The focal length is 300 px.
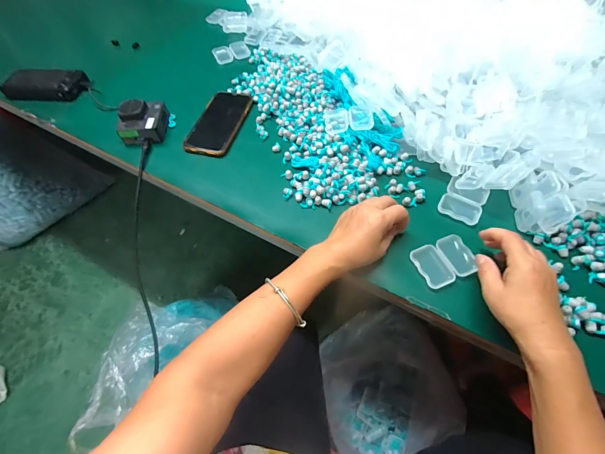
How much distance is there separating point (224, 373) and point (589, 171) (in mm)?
515

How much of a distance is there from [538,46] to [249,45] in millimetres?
562

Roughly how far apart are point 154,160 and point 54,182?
3.216ft

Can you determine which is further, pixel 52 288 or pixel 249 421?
pixel 52 288

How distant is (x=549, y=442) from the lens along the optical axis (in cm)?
26.3

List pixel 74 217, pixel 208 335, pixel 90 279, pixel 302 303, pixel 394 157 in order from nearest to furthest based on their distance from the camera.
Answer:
pixel 208 335
pixel 302 303
pixel 394 157
pixel 90 279
pixel 74 217

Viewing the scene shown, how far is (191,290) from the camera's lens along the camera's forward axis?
114.5 cm

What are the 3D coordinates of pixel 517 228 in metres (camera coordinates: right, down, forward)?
(0.298, 0.003, 0.418)

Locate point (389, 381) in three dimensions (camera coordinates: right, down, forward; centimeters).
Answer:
(21.0, 37.2, 72.4)

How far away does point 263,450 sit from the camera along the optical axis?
39.7cm

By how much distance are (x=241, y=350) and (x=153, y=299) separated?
0.983 metres

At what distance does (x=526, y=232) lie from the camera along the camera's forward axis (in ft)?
1.350

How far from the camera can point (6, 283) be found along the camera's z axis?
45.49 inches

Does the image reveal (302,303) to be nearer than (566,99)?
Yes

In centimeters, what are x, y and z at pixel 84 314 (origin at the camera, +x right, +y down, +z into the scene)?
(-78.6, 31.6, 108.4)

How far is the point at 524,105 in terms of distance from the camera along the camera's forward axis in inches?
18.96

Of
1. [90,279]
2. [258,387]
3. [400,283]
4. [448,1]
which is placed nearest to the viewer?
[400,283]

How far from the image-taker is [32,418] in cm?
95.6

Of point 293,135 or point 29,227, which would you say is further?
point 29,227

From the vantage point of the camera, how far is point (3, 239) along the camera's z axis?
116.6 cm

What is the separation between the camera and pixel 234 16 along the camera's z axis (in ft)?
2.390

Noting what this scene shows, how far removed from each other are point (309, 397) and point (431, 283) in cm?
31.8

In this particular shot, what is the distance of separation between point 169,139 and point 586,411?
2.089ft
